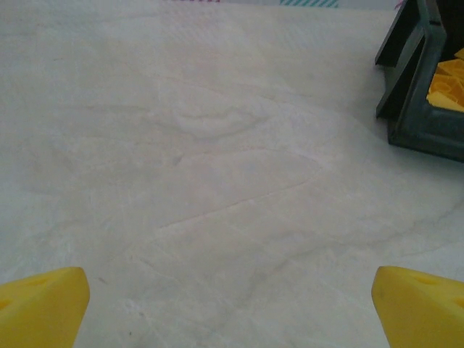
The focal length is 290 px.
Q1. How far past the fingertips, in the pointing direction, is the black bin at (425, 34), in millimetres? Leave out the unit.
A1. 130

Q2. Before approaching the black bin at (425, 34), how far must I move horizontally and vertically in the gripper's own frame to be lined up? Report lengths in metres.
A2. right 0.124 and up 0.074

